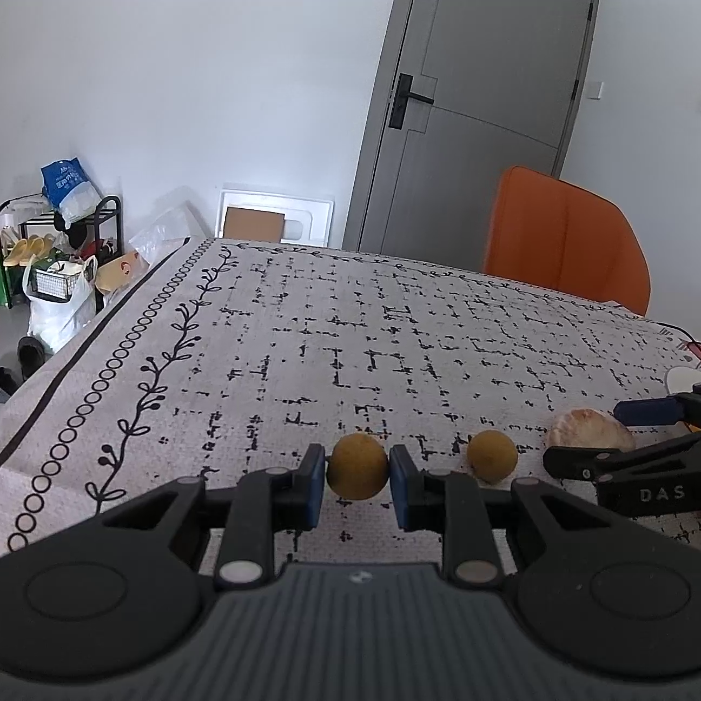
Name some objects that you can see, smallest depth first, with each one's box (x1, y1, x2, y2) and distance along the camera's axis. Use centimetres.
1. orange chair: [484, 167, 651, 315], 70.2 cm
2. black shoe: [18, 336, 46, 381], 116.8 cm
3. white plastic bag: [22, 256, 98, 354], 117.0 cm
4. blue plastic bag: [41, 158, 101, 228], 117.4 cm
5. white light switch: [586, 81, 604, 100], 118.1 cm
6. white plastic bag: [59, 181, 101, 229], 122.8 cm
7. brown cardboard piece: [95, 251, 148, 295], 131.7 cm
8. white plastic bag: [129, 203, 206, 266], 131.7 cm
9. brown cardboard piece: [223, 207, 285, 243], 148.9 cm

